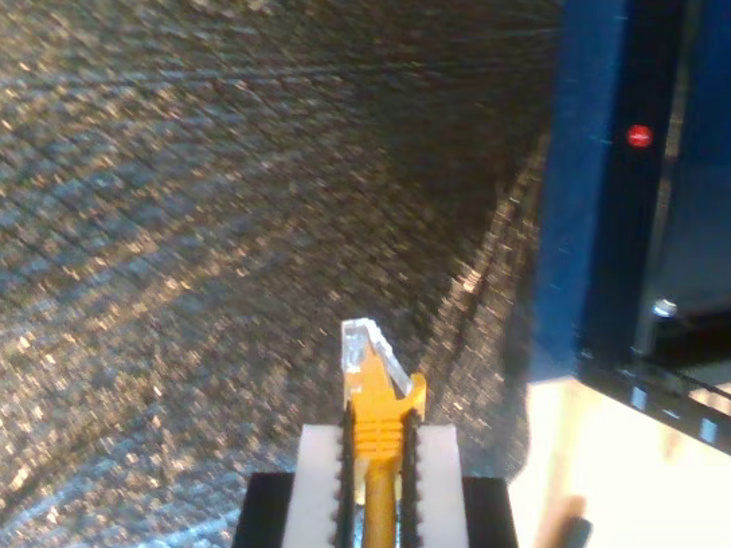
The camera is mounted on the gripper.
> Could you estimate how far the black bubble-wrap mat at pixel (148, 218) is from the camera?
~29.4 centimetres
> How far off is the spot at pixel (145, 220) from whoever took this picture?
~29.4 centimetres
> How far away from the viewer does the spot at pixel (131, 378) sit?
~30.5 centimetres
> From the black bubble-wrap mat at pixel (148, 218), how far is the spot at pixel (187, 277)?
~2.7 centimetres
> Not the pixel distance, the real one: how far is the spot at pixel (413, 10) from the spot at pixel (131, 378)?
~17.9 centimetres
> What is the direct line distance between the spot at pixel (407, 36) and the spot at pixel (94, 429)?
~19.2 centimetres
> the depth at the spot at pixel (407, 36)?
~32.7 centimetres
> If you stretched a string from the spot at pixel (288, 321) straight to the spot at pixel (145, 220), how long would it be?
~7.1 centimetres
